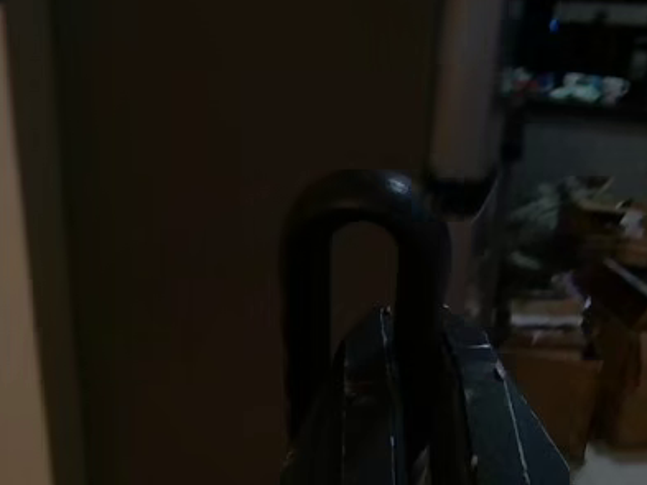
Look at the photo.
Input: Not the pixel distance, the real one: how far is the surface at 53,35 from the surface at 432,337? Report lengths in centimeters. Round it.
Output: ~83cm
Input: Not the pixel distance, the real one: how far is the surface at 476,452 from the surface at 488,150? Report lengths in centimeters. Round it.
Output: ~66cm
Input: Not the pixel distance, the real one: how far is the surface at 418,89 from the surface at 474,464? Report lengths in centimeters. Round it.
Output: ~66cm
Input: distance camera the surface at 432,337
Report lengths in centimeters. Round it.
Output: Close to 9cm.
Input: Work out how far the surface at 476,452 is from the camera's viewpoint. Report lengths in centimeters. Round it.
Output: Roughly 7cm.
